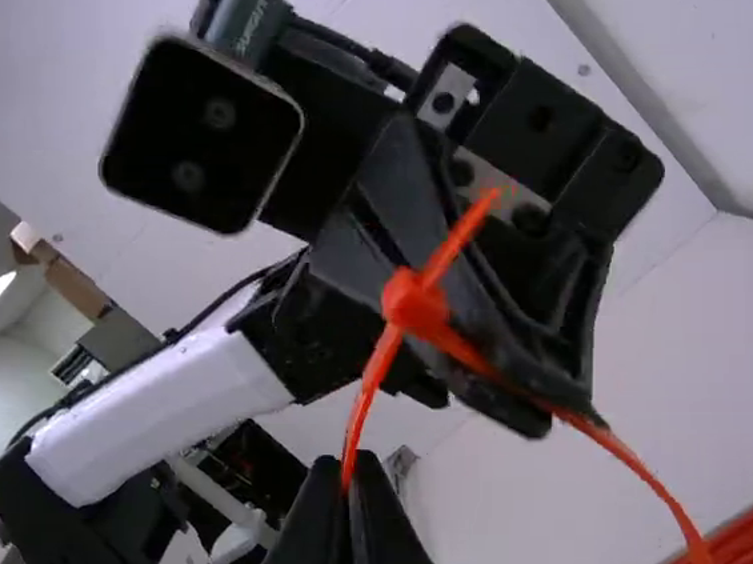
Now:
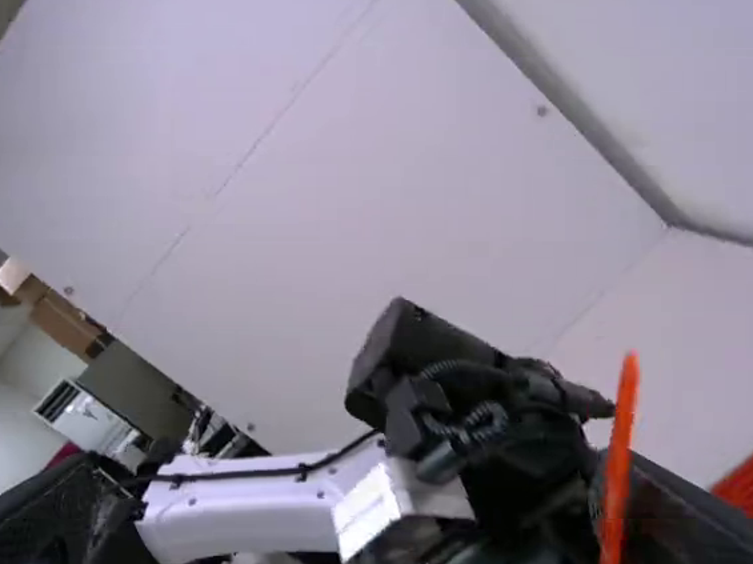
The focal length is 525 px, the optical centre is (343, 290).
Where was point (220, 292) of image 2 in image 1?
[216, 252]
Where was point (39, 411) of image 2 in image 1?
[55, 372]
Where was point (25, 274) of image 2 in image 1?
[38, 234]
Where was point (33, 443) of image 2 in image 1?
[48, 403]
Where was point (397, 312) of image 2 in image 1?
moved
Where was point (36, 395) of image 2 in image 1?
[55, 357]
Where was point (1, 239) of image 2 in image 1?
out of view
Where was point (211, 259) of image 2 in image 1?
hidden
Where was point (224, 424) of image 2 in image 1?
hidden
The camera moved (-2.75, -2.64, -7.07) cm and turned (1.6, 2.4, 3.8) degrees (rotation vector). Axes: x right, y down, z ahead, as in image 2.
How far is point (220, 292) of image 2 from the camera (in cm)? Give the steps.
Same point in image 1: (216, 252)
Lens distortion: small
With the camera's turn undone = (216, 252) rotated by (-1.6, -2.4, -3.8) degrees = (191, 276)
Parallax in x = 191 - 220 = -29 px
Pixels from centre = 191 - 343 = -152 px
Depth = (focal length * move right - pixels from centre * move ahead) / parallax = (525 * (-2.75) - (-152) * (-7.07)) / (-29) = (-1443.75 - 1074.64) / (-29) = -2518.39 / (-29) = 86.8 cm
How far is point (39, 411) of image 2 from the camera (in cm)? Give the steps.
Same point in image 1: (55, 372)
Lens distortion: small
With the camera's turn undone = (55, 372) rotated by (-1.6, -2.4, -3.8) degrees = (31, 410)
Parallax in x = 31 - 39 = -8 px, too small to triangulate
Depth: about 553.5 cm
